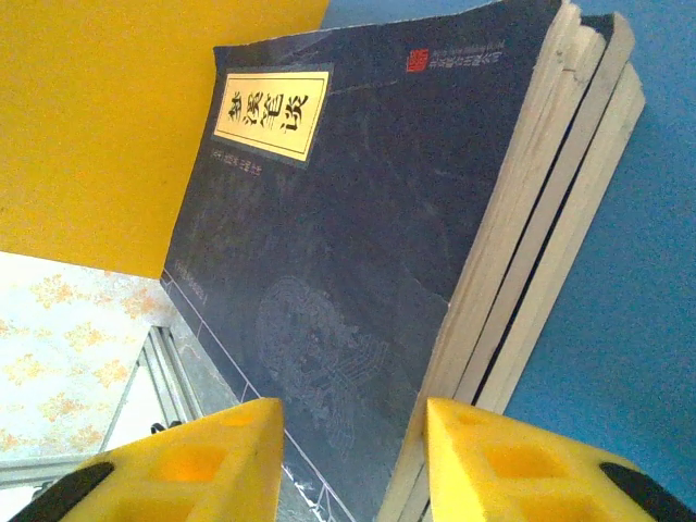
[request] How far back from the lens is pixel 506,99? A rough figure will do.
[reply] 3 inches
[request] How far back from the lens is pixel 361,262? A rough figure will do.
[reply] 4 inches
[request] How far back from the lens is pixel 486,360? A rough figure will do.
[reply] 4 inches
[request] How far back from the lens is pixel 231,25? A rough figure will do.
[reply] 8 inches
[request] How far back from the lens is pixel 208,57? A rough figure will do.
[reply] 8 inches
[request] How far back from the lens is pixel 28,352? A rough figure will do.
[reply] 25 inches
